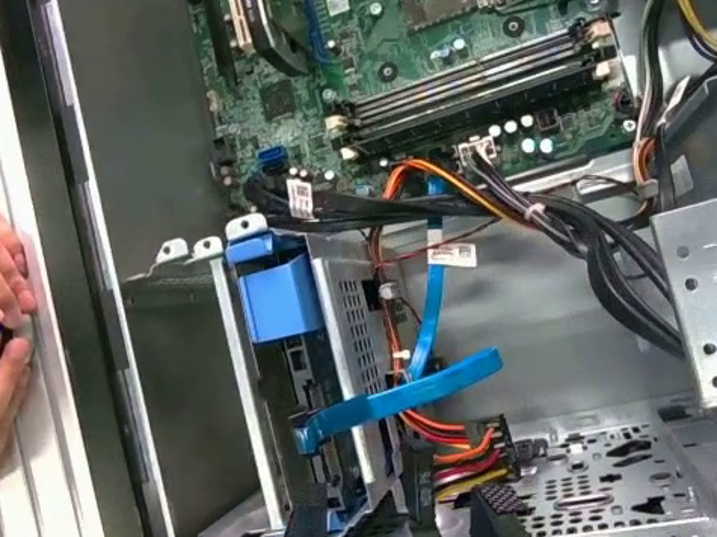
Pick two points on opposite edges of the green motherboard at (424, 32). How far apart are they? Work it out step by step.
Actual span ≈ 24.5 cm
Opposite edges: (203, 64), (602, 7)
Span in pixels = sqrt((602 - 203)^2 + (64 - 7)^2) = 403 px
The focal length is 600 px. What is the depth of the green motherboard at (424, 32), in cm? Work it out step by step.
Distance = focal length * actual span / span in pixels = 600 * 24.5 / 403 = 36.5 cm
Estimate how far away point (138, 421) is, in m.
0.232
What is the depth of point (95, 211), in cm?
23.9
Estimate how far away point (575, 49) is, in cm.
31.7
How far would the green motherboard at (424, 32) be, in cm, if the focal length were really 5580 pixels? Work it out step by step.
Distance = focal length * actual span / span in pixels = 5580 * 24.5 / 403 = 339.2 cm
